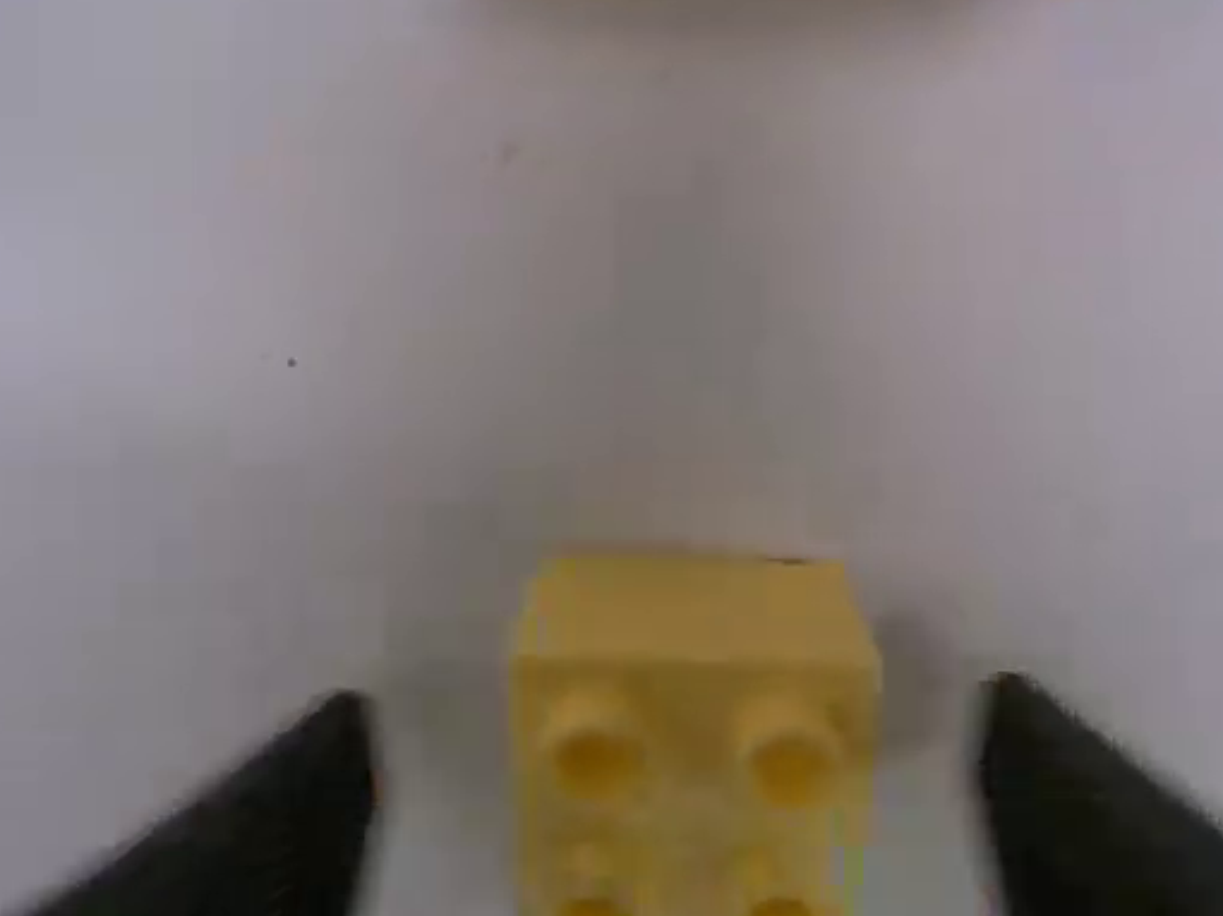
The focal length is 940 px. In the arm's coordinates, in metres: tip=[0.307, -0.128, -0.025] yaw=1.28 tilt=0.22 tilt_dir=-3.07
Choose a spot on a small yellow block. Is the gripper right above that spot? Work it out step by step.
Small yellow block: at (694, 732)
Where the gripper would land: (677, 734)
Error right in the picture ≈ 0.002 m
Error up in the picture ≈ 0.010 m
Picture right, in the arm's axes = (cos(yaw), sin(yaw)) = (cos(1.28), sin(1.28)) = (0.287, 0.958)
Picture up, in the arm's axes = (-sin(yaw), cos(yaw)) = (-0.958, 0.287)
Move = error right × picture right + error up × picture up = 0.002 × (0.287, 0.958) + 0.010 × (-0.958, 0.287) = (-0.009, 0.005) m
Goal = tip + move = (0.307, -0.128) + (-0.009, 0.005) = (0.298, -0.123) m
Distance to move = √((-0.009)² + 0.005²) = 0.010 m
Lined up (within 0.02 m)? 0.010 < 0.02, so yes
